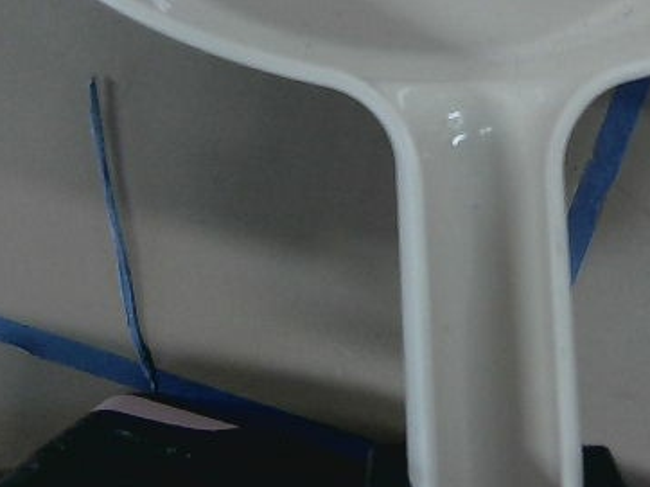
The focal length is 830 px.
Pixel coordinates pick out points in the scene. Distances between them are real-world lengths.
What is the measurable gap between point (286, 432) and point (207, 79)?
0.121 m

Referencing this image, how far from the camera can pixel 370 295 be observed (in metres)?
0.278

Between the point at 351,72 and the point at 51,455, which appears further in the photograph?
the point at 51,455

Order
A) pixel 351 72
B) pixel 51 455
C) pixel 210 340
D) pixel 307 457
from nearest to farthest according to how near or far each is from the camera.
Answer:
pixel 351 72
pixel 51 455
pixel 307 457
pixel 210 340

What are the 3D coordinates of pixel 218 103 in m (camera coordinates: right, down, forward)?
(-0.034, -0.045, 0.271)

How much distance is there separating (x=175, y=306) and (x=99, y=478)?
0.213 ft

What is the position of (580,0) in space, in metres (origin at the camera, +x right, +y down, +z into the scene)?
(0.067, -0.063, 0.209)

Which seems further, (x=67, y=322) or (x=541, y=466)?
(x=67, y=322)

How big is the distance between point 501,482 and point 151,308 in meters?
0.174

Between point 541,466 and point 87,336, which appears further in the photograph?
point 87,336

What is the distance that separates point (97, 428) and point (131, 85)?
107 mm

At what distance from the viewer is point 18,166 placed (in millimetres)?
286

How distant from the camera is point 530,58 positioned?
0.635 ft

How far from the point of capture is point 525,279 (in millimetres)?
146

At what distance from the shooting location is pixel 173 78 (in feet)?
0.889

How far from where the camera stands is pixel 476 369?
0.140 metres

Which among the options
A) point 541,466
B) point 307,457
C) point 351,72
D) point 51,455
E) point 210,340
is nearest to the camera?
point 541,466

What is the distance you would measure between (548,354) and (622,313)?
0.445 ft

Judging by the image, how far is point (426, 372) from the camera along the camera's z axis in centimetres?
13.9

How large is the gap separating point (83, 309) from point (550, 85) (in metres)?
0.195

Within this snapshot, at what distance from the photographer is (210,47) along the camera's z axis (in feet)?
0.573

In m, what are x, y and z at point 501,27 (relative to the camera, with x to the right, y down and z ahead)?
(0.046, -0.056, 0.212)

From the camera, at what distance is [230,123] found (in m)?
0.272
